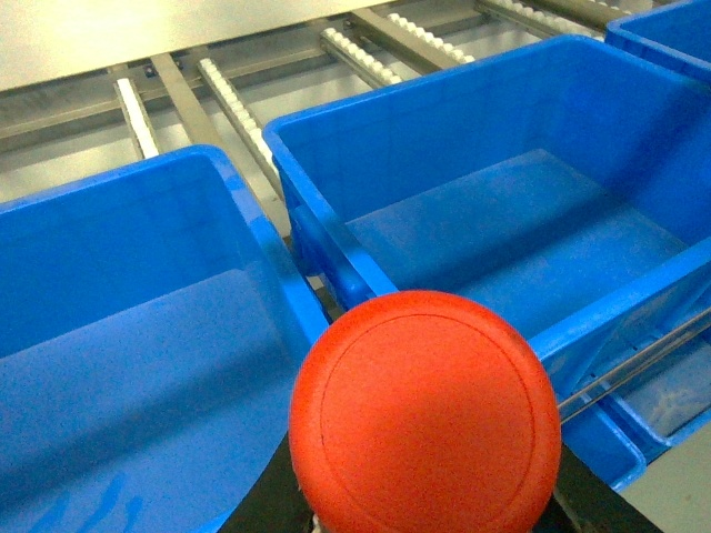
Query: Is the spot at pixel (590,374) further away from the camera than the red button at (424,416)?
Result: yep
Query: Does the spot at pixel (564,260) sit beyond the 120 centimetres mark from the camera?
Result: nope
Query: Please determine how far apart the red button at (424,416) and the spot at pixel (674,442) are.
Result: ~87.1 centimetres
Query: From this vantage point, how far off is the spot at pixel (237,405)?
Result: ~41.7 centimetres
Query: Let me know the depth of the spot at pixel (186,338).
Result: ~46.1 centimetres
